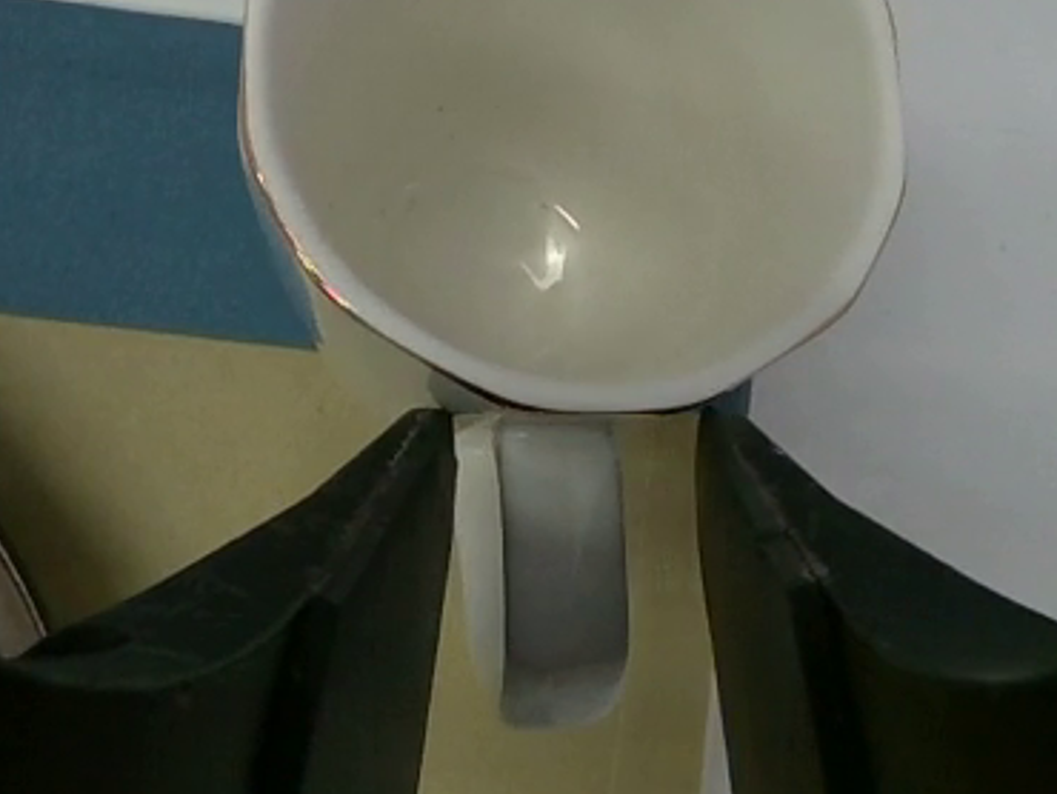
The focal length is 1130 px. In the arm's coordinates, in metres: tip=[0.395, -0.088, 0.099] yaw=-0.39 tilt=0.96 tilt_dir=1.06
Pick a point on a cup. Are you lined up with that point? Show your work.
Cup: pixel (575, 107)
Going straight down, the gripper lands at: (570, 430)
Offset right in the picture ≈ 0.003 m
Offset up in the picture ≈ 0.047 m
Picture right, in the arm's axes = (cos(yaw), sin(yaw)) = (cos(-0.39), sin(-0.39)) = (0.925, -0.380)
Picture up, in the arm's axes = (-sin(yaw), cos(yaw)) = (0.380, 0.925)
Move = offset right × picture right + offset up × picture up = 0.003 × (0.925, -0.380) + 0.047 × (0.380, 0.925) = (0.021, 0.042) m
Target = tip + move = (0.395, -0.088) + (0.021, 0.042) = (0.416, -0.046) m
Length of the move = √(0.021² + 0.042²) = 0.047 m
Lined up (within 0.02 m)? 0.047 ≥ 0.02, so no
